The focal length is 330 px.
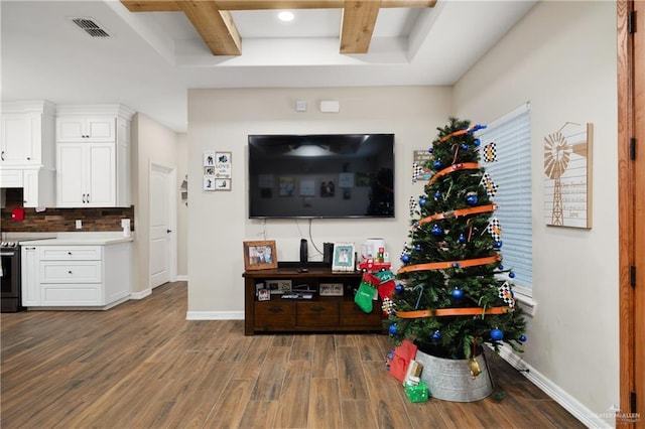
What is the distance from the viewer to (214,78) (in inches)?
136

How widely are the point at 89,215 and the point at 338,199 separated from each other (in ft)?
11.8

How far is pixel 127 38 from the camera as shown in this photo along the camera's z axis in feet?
8.87

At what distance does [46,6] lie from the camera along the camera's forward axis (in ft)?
7.44

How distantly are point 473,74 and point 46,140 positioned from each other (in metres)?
5.09

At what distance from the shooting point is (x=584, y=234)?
6.18 feet

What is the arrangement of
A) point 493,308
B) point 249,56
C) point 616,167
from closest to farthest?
point 616,167, point 493,308, point 249,56

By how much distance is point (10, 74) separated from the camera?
3326mm

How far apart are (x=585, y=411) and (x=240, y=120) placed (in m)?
3.72

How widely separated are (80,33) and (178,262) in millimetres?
3944

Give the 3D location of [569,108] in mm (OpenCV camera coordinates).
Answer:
(1473, -633, 1979)

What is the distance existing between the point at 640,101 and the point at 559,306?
4.05 feet

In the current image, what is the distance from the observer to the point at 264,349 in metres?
2.92

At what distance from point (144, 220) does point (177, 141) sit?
1.70m

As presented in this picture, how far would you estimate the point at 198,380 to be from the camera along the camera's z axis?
2.39m

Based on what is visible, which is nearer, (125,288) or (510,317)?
(510,317)

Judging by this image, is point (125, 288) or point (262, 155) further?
point (125, 288)

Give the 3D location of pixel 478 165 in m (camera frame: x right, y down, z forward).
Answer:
(1.02, -0.32, 2.18)

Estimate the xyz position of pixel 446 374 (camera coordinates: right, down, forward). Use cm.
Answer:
(79, 102, 212)

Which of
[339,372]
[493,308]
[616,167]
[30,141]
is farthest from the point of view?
[30,141]

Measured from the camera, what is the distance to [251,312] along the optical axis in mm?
3258

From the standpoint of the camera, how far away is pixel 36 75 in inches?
133

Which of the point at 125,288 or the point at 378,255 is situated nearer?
the point at 378,255
